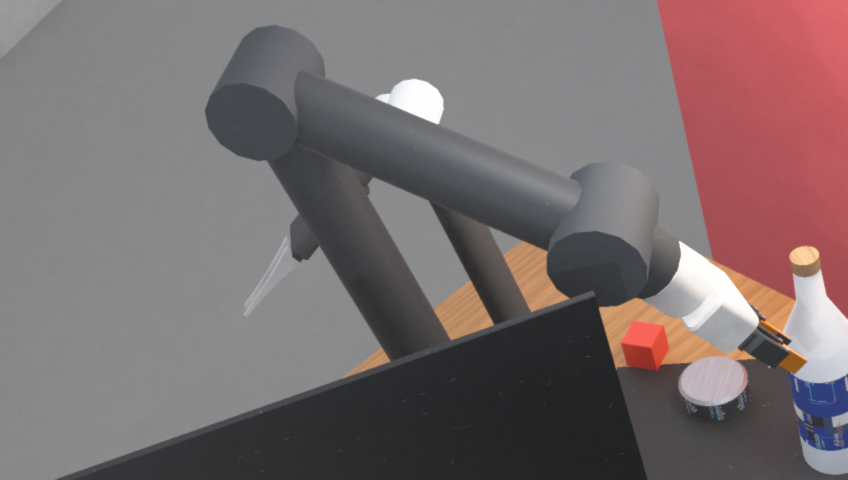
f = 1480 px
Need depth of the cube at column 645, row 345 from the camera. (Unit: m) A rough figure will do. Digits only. 1.9
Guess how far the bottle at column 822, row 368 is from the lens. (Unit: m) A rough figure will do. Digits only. 1.6
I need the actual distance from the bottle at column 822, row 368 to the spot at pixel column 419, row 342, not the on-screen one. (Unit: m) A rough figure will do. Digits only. 0.4
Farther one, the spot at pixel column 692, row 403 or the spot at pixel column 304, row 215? spot at pixel column 692, row 403
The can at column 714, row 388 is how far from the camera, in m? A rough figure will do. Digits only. 1.8
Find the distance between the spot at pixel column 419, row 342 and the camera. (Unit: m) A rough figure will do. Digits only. 1.6
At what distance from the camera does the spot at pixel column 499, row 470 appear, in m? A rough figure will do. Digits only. 1.4
